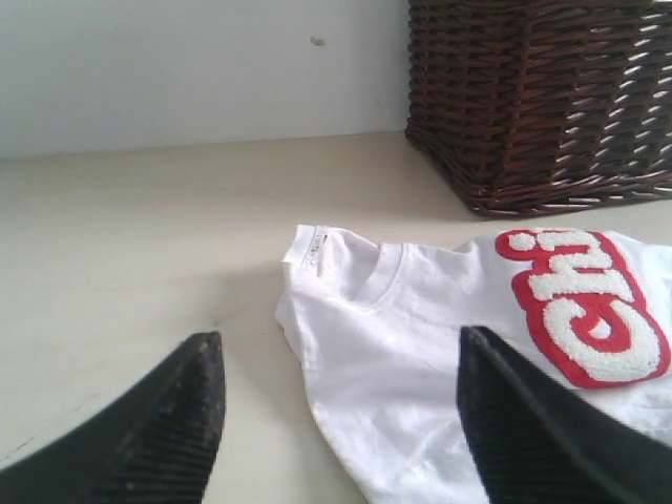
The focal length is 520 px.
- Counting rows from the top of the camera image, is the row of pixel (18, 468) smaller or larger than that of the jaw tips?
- Larger
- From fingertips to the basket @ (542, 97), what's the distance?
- About 40.6 centimetres
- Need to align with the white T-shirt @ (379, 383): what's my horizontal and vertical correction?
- 2.7 centimetres to the right; 13.5 centimetres down
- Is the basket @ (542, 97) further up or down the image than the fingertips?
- Up
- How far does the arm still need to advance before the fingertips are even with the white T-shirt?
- About 17.2 centimetres
